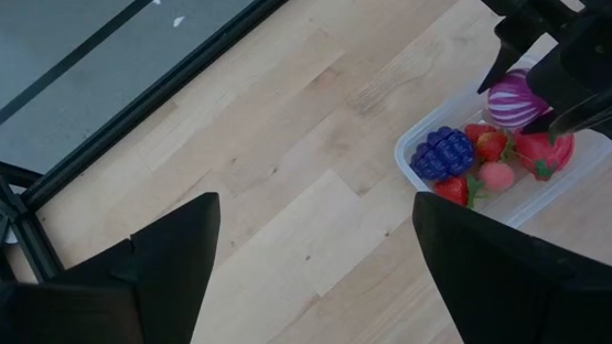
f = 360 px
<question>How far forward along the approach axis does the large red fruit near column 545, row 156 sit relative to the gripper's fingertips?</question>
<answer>Approximately 20.3 cm.</answer>
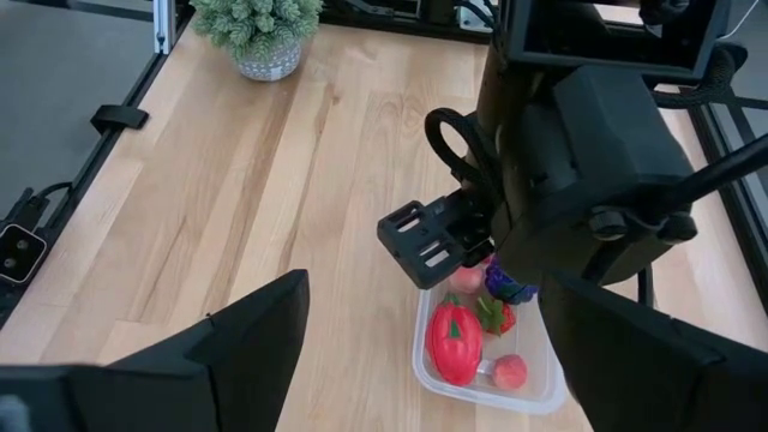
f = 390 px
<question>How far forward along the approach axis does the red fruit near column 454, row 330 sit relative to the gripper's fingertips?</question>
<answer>Approximately 16.8 cm.</answer>
